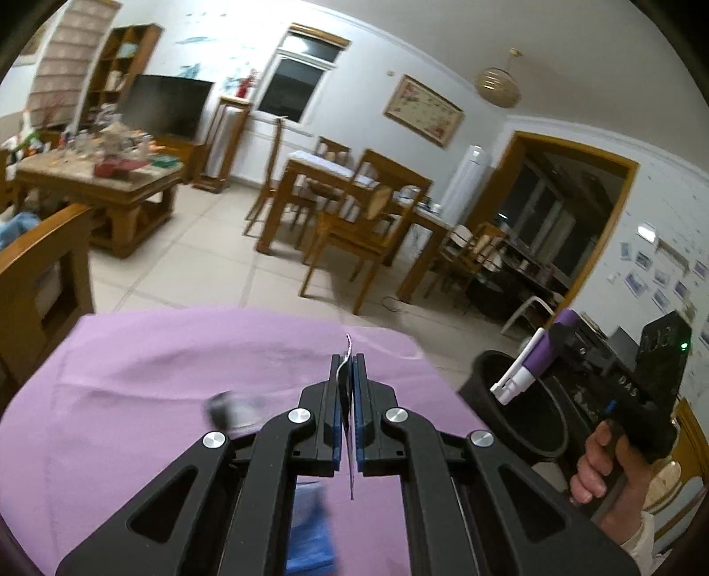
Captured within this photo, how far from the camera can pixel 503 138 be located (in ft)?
10.631

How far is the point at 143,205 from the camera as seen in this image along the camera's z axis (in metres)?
1.518

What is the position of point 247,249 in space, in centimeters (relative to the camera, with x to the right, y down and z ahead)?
(-79.1, -37.0, 200.2)

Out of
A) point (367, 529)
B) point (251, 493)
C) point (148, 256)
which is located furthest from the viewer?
point (148, 256)

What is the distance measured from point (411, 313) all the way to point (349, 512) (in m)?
2.245

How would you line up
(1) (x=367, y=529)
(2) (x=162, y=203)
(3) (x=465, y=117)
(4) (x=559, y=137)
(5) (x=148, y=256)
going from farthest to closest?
(3) (x=465, y=117)
(4) (x=559, y=137)
(2) (x=162, y=203)
(5) (x=148, y=256)
(1) (x=367, y=529)

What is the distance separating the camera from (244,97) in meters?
2.352

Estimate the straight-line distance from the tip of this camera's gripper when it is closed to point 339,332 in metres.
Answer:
0.235

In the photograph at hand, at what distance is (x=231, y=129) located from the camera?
2.583 metres

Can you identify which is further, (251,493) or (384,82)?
(384,82)

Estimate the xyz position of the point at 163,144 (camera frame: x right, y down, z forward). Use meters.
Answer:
(-2.107, -1.728, 2.209)

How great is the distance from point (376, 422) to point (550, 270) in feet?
16.967

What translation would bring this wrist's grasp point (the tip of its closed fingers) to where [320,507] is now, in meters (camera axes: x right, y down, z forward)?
(-0.022, 0.125, 0.034)

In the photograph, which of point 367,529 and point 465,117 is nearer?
point 367,529

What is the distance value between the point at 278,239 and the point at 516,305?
3151mm

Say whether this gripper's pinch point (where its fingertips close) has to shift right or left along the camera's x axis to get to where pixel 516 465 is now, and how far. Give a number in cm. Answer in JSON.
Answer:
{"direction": "right", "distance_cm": 4.6}

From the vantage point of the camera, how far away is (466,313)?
301.3 centimetres

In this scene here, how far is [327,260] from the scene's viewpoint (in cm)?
246.1

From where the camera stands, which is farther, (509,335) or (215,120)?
(509,335)

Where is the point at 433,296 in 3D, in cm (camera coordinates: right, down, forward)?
(92.9, -1.6, 296.2)

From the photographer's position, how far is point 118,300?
1001 mm

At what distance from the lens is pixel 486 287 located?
9.517ft

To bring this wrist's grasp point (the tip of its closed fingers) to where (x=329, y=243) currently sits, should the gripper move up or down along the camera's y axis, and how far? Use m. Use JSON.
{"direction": "up", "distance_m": 0.367}

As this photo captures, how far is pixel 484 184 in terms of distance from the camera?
11.427ft

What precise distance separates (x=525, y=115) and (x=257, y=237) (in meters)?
4.042

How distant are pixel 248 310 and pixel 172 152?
10.407ft

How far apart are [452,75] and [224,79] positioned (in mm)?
3070
